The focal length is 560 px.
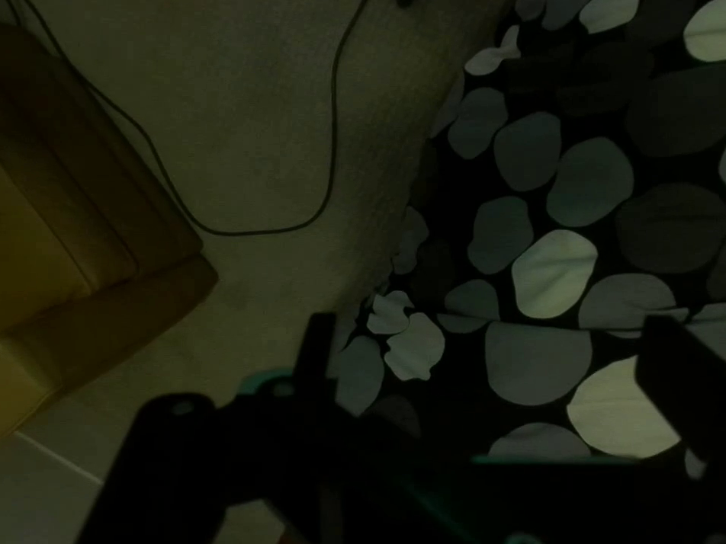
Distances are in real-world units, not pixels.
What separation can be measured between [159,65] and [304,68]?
14.00 inches

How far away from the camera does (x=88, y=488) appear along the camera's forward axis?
1469 millimetres

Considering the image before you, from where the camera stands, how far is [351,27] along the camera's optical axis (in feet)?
3.848

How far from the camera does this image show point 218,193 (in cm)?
134.8

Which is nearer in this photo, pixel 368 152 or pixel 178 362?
pixel 368 152

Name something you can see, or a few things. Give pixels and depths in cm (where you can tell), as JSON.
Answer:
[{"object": "floor cable", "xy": [267, 231]}, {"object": "dotted bedspread", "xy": [538, 361], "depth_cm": 48.2}]

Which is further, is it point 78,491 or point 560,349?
point 78,491

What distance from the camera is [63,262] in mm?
1050

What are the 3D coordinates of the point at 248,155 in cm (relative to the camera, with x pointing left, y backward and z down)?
(26.2, -130.3, -27.0)

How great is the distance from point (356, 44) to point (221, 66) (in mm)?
318

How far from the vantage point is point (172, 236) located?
4.237ft

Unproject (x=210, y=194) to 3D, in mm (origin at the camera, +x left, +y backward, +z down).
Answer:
(365, -1355, -185)

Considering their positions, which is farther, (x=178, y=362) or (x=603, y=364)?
(x=178, y=362)

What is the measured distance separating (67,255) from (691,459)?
1.028 m

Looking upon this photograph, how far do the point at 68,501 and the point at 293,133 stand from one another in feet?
3.485

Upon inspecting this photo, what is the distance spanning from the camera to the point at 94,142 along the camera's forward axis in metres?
1.265

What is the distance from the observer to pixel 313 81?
4.005 feet

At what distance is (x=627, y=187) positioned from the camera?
1.484ft
